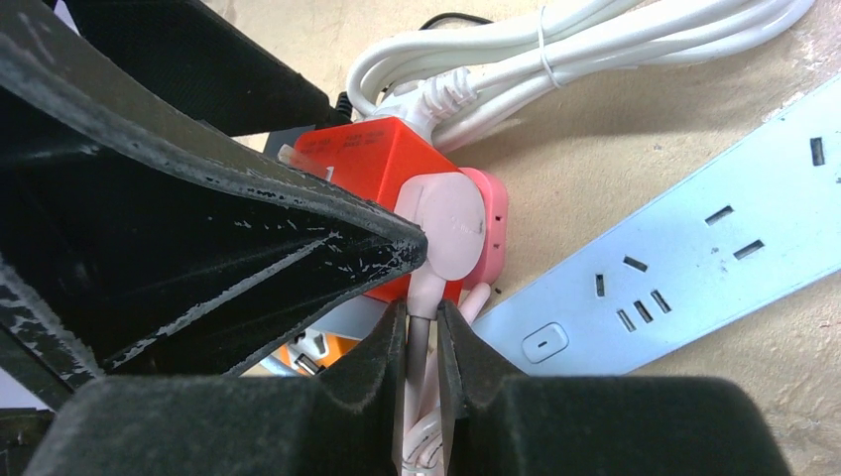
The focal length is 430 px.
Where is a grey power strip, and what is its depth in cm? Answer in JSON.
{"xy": [731, 240], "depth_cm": 12.9}
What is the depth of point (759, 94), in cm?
14.7
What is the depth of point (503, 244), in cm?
18.6
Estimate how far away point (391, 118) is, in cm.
14.6
